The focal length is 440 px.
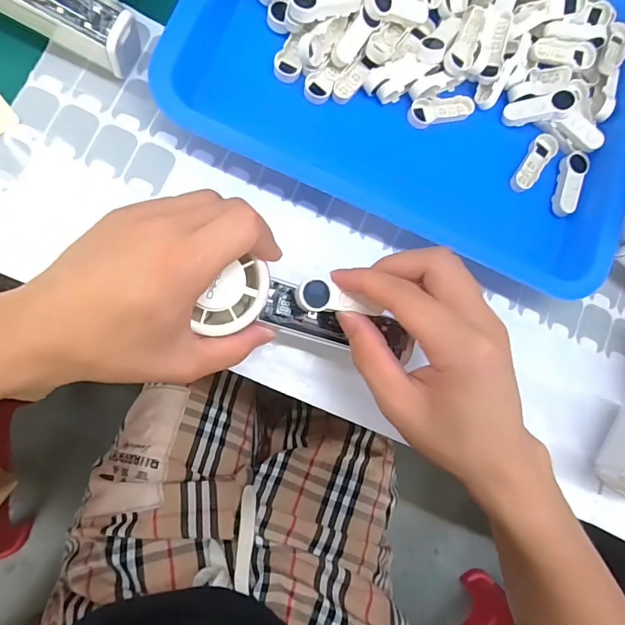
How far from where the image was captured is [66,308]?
0.629 feet

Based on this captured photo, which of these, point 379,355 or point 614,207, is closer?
point 379,355

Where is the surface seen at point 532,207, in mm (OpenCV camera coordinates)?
(168, -80, 333)

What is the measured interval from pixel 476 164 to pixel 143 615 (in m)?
0.448

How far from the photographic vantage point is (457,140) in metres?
0.325

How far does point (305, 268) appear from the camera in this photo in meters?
0.291

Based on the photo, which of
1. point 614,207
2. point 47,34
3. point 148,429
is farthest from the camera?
point 148,429

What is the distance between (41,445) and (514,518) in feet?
3.060

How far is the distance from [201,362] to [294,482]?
29.0 cm

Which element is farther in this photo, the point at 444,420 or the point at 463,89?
the point at 463,89

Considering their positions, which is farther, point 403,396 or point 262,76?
point 262,76

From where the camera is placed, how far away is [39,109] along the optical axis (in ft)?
0.911

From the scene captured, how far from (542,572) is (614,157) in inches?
11.42

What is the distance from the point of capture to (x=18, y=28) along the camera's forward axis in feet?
0.935

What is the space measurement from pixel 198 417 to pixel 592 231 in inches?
15.32

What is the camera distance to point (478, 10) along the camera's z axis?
1.016ft

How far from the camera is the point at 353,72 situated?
316 mm

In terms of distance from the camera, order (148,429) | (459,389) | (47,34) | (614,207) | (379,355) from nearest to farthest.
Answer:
(459,389) < (379,355) < (47,34) < (614,207) < (148,429)

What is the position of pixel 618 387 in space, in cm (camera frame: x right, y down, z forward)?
(23.2, 5.7, 33.1)

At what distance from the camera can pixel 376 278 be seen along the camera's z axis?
0.715 ft

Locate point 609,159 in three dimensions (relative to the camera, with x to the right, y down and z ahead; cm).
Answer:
(22.3, -11.5, 32.8)

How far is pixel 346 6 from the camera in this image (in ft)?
0.971

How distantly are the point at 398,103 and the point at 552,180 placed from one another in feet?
0.438
